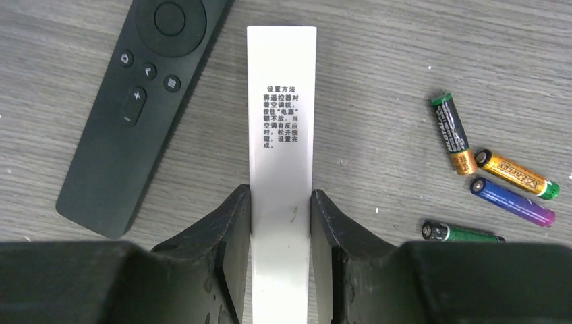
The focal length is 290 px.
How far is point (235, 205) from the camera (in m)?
0.114
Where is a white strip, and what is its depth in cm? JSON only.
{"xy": [280, 45], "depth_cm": 12.0}
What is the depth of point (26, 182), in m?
0.162
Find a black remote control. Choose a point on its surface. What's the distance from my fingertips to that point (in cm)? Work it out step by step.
Where the fingertips would meet: at (281, 196), depth ≈ 14.9 cm
Black remote control: at (171, 27), depth ≈ 13.0 cm
Forward = object depth − fingertip depth = 13.0 − 14.9 = -1.9 cm
Right of the fingertips ≈ -4.9 cm
Down from the fingertips ≈ -7.8 cm
Distance = √(forward² + right² + down²) = √((-1.9)² + (-4.9)² + (-7.8)²) = 9.4 cm
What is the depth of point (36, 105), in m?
0.152
